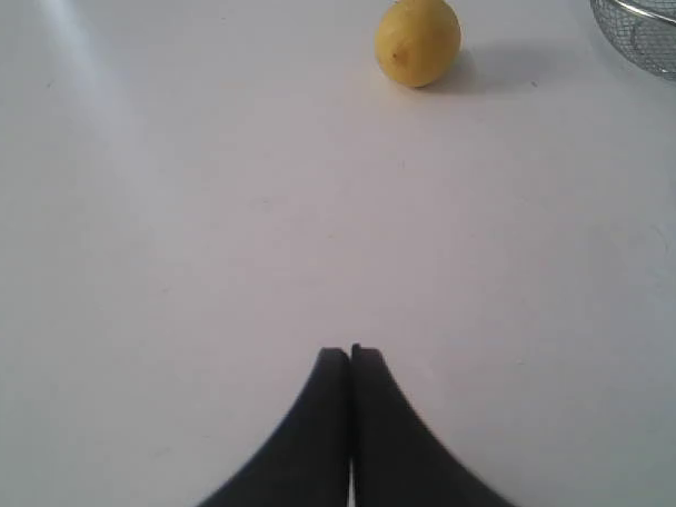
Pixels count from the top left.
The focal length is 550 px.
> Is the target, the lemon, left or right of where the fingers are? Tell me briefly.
Right, as far as I can tell.
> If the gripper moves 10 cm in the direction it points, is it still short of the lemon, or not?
Yes.
